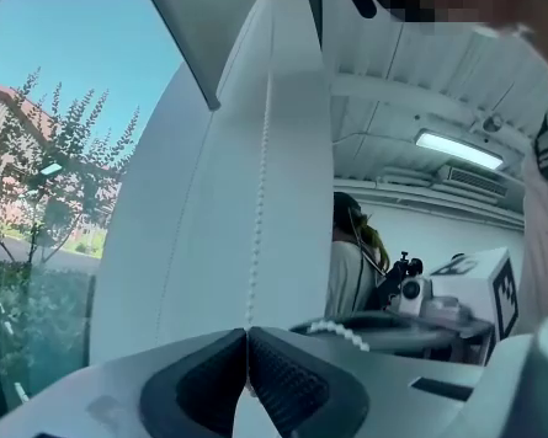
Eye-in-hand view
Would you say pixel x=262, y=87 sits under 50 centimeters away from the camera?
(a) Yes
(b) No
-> a
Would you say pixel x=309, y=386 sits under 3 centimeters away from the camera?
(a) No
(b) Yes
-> a
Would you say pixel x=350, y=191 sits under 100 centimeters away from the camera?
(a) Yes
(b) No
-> b
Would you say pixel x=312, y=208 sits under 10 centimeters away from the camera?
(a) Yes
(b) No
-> b
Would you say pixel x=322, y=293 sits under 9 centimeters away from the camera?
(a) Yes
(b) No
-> b
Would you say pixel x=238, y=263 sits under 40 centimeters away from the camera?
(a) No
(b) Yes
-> b
